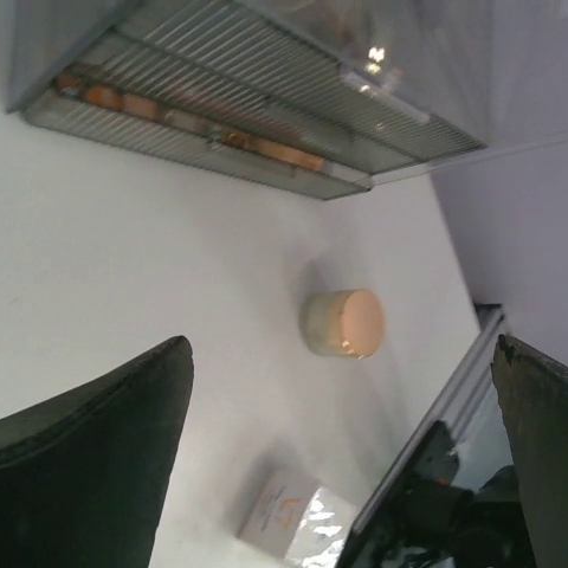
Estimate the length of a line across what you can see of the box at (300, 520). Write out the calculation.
Real size ≈ 7.0 cm
Opposite edges: (258, 499), (343, 543)
Apparent size = √((343 - 258)² + (543 - 499)²) = 96 px
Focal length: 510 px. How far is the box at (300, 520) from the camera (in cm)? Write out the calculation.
Distance = focal length · real size / apparent size = 510 · 7.0 / 96 = 37.2 cm
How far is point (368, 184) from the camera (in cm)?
41.0
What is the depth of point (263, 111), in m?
0.282
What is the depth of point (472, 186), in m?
0.639
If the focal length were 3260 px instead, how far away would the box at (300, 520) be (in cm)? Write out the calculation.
Distance = focal length · real size / apparent size = 3260 · 7.0 / 96 = 237.7 cm
